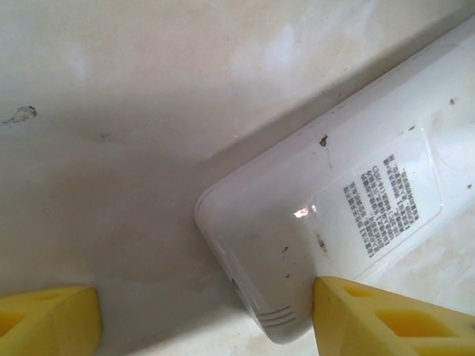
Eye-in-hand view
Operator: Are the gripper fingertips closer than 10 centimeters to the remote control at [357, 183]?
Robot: Yes.
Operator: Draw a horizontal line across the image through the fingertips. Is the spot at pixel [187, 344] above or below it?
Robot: Below.
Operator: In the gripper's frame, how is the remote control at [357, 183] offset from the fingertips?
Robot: 4.2 centimeters to the right, 2.9 centimeters up, 0.9 centimeters forward.
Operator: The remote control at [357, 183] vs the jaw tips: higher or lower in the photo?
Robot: Higher.
